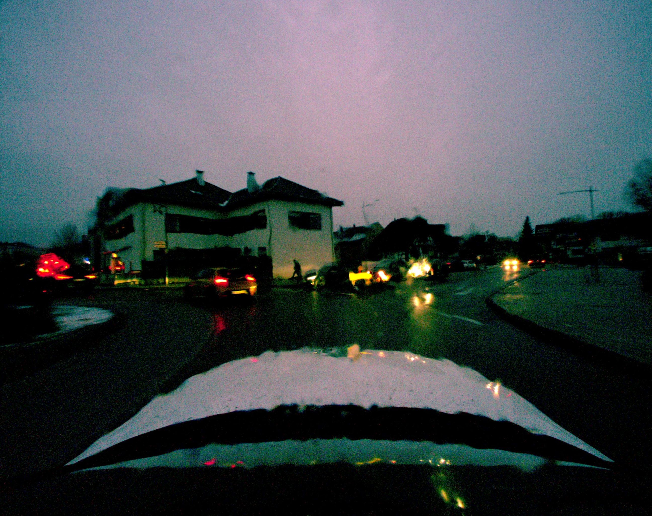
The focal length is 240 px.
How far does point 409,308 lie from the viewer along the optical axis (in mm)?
7964

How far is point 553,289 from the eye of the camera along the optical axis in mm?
11862

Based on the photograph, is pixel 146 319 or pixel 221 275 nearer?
pixel 146 319

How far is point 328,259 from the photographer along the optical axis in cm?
2553

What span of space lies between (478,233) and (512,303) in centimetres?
3617

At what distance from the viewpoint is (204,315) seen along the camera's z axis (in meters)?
7.10

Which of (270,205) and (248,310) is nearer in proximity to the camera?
(248,310)

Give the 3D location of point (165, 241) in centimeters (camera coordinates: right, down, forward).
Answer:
(-1330, -120, 1968)

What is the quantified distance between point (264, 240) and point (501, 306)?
745 inches

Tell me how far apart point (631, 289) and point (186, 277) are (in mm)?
25866

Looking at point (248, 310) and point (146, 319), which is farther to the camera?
point (248, 310)

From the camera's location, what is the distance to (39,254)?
2948cm

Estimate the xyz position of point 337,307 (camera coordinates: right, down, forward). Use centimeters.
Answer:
(25, 167, 820)

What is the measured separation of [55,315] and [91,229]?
3850cm

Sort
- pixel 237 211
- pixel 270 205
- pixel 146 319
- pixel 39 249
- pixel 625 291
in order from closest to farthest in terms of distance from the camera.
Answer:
pixel 146 319, pixel 625 291, pixel 270 205, pixel 237 211, pixel 39 249

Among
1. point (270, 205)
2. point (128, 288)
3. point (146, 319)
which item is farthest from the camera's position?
point (270, 205)

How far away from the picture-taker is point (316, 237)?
24697 millimetres

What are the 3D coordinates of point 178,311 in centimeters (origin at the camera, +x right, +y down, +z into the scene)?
(-491, 173, 787)

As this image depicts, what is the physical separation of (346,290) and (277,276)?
35.6 feet

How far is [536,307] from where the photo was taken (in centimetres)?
702

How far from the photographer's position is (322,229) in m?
25.3

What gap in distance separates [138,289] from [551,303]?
2273 centimetres

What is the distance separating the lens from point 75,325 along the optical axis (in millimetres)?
5230
